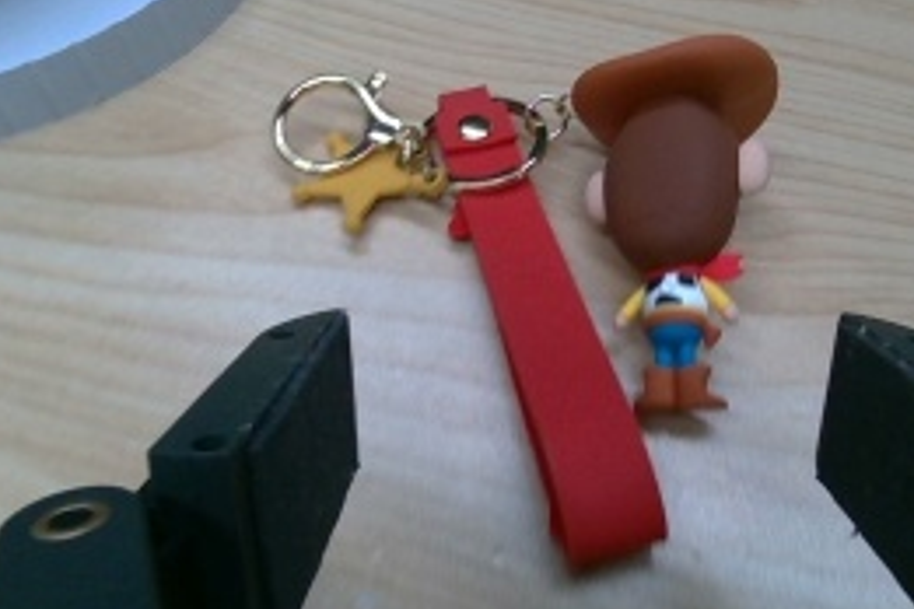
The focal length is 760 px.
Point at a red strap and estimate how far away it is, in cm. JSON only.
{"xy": [607, 523], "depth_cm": 12.0}
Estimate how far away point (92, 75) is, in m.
0.172
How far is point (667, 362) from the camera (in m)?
0.136
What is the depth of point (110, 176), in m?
0.165
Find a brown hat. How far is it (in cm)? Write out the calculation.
Position in the image: (716, 68)
Opposite edges: (572, 91), (775, 86)
Apparent size = √((775 - 572)² + (91 - 86)²) = 203 px
Physical size ≈ 3.9 cm
Depth = focal length · physical size / apparent size = 760 · 3.9 / 203 = 14.6 cm
